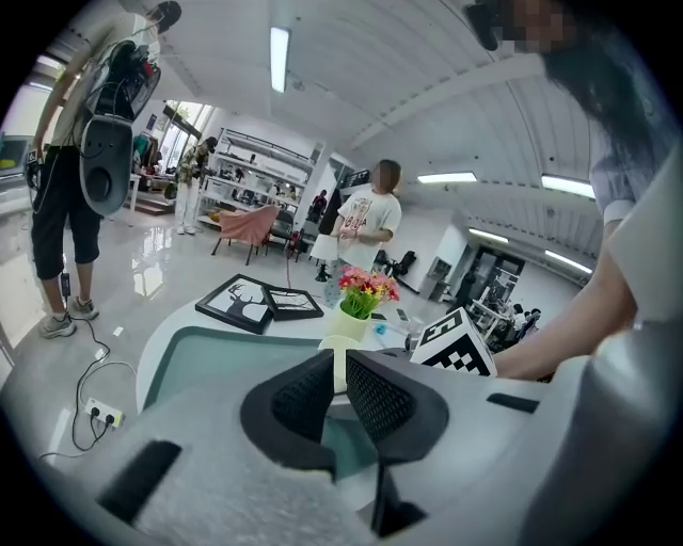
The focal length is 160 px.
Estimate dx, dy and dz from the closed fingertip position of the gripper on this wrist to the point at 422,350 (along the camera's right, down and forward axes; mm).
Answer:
(68, 21, 25)

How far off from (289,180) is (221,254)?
1.927m

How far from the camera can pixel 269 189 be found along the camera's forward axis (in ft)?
9.176

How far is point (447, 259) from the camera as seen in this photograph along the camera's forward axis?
15.050 ft

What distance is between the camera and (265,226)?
6.579ft

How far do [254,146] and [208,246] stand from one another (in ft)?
7.039

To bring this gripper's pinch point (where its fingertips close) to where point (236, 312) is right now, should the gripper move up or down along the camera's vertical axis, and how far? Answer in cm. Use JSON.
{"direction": "down", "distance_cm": 3.3}

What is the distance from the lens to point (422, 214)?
4796mm

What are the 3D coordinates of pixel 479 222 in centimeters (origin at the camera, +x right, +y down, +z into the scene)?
(417.3, -151.4, 388.3)

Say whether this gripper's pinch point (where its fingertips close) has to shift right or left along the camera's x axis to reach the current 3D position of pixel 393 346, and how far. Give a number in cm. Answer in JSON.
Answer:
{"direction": "right", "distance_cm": 28.6}

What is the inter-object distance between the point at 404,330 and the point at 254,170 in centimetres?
353.9

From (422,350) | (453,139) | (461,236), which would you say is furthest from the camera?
(461,236)

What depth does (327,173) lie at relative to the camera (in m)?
4.692

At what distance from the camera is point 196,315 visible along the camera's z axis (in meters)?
0.249

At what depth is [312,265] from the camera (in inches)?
122.86

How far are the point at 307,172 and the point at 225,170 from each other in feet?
5.758

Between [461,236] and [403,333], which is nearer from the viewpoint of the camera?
[403,333]

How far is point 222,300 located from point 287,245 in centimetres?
316.0

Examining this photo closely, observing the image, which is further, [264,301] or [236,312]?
[264,301]

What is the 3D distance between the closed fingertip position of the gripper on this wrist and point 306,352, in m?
0.228

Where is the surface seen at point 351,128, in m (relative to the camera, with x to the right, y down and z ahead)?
(0.200, -2.855, 2.563)

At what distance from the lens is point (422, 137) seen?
2.015 m

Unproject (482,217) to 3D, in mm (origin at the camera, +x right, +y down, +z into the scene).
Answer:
(3894, -1528, 3476)

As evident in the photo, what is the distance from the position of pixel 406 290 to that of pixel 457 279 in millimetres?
2459

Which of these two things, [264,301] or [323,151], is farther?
[323,151]

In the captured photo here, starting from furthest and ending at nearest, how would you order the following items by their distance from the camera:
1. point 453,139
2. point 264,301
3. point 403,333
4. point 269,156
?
1. point 269,156
2. point 453,139
3. point 403,333
4. point 264,301

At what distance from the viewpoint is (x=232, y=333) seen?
245 millimetres
